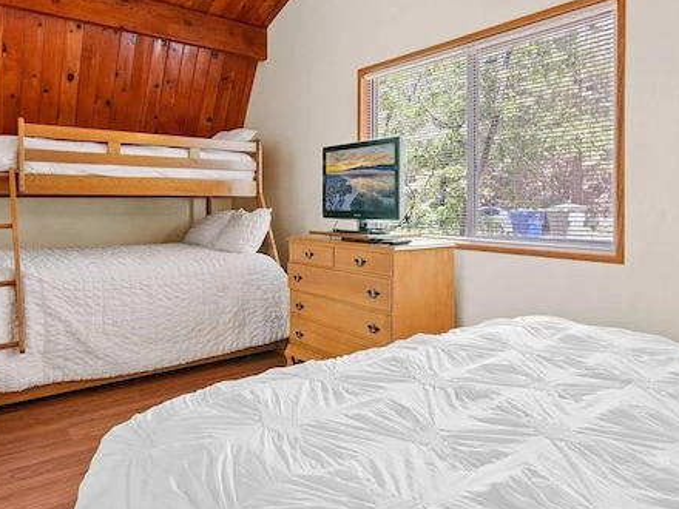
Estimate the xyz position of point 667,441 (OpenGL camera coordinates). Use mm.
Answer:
(566, -323, -921)

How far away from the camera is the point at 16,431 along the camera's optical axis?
257 centimetres

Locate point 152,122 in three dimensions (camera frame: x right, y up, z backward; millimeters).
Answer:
(-1476, 1041, -4273)

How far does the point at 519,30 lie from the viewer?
2534 millimetres

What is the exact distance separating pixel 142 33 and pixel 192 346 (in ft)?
7.14

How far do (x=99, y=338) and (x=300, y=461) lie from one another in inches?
99.6

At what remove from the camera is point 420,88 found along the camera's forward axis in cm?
314

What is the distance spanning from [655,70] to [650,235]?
0.63 metres

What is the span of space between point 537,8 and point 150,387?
9.37 feet

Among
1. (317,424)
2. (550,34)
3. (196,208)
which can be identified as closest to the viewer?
(317,424)

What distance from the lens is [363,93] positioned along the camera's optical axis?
3426 millimetres

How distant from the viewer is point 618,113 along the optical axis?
2147mm

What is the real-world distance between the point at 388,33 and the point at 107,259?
217 centimetres

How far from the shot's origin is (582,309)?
2.29m

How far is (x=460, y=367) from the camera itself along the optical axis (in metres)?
1.34

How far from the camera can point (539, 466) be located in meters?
0.83

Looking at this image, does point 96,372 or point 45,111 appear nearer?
point 96,372

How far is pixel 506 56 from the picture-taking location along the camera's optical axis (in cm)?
265

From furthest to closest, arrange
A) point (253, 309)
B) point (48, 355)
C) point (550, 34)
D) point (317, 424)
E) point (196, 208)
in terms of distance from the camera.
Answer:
point (196, 208) > point (253, 309) > point (48, 355) > point (550, 34) > point (317, 424)

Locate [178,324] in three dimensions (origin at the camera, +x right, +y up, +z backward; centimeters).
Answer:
(-98, -43, -330)

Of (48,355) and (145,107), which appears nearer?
(48,355)

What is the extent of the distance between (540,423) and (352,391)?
39cm

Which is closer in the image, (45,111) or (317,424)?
(317,424)
